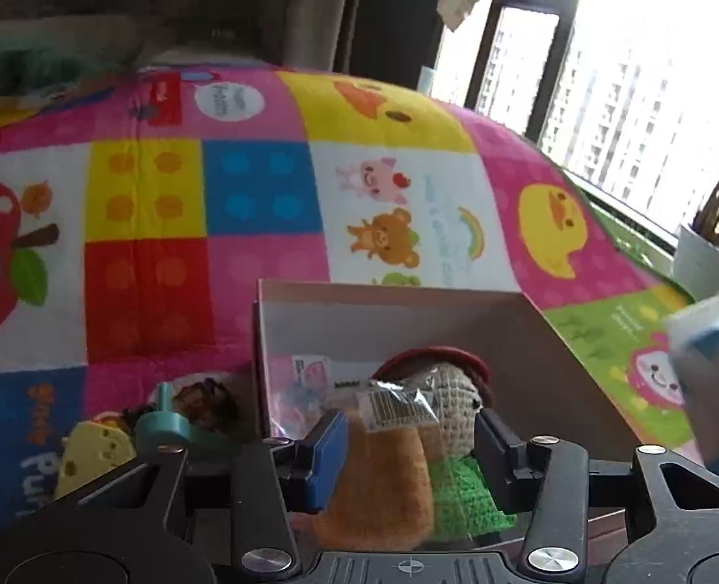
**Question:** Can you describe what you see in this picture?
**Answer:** A black two-jawed gripper is held over an open box containing a crocheted figure and a brown item in clear plastic, with a colourful cartoon-printed mat behind it and a window at the upper right.

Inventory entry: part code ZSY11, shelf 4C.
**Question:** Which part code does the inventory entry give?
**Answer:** The part code is ZSY11.

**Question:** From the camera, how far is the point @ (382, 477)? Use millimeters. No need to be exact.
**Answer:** Approximately 185 mm.

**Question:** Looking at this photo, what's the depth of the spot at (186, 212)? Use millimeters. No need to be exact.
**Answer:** I'd estimate 365 mm.

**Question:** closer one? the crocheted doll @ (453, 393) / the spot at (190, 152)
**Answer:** The crocheted doll @ (453, 393) is nearer.

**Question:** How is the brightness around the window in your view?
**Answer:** The window area is very bright and washed out.

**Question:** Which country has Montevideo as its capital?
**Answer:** Uruguay

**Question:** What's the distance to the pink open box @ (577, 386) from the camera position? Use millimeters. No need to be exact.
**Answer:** Around 275 mm.

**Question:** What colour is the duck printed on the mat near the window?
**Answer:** The duck is yellow with an orange beak.

